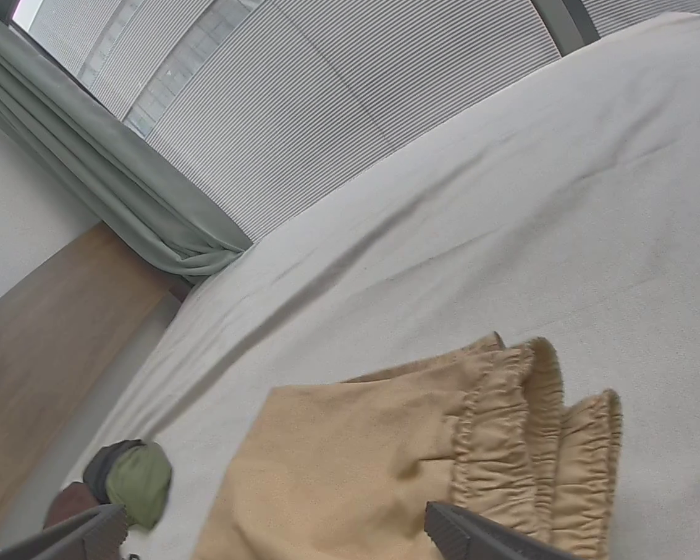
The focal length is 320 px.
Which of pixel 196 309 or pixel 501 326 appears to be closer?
pixel 501 326

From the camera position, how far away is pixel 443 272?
1.059 feet

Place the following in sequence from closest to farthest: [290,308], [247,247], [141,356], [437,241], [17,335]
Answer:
1. [437,241]
2. [290,308]
3. [17,335]
4. [141,356]
5. [247,247]

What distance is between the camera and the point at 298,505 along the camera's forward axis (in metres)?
0.151

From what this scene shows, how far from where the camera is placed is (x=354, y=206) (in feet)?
2.307

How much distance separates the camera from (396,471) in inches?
5.98

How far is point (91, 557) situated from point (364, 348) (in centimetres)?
26.9

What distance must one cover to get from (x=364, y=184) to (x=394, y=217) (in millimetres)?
351

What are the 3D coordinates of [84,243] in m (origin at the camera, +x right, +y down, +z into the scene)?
(-0.926, -0.175, 0.907)

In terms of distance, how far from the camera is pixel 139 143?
3.145 feet

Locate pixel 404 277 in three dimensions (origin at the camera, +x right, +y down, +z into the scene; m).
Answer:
(0.060, -0.003, 0.358)

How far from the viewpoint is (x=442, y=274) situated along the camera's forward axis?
0.321 m

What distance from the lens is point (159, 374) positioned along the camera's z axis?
630 mm

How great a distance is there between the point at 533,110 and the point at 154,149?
1124mm

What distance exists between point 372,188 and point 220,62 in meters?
0.726

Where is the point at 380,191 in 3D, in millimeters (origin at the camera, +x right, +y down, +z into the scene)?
(65, -183, 679)

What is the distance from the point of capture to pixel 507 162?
43.5 cm

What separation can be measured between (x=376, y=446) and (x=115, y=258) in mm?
1208

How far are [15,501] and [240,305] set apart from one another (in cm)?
76.6

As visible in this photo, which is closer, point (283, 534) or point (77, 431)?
point (283, 534)

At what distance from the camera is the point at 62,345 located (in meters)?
0.684

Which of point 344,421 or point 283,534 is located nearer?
point 283,534

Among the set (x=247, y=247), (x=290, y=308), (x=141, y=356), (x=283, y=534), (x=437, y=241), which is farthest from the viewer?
(x=247, y=247)
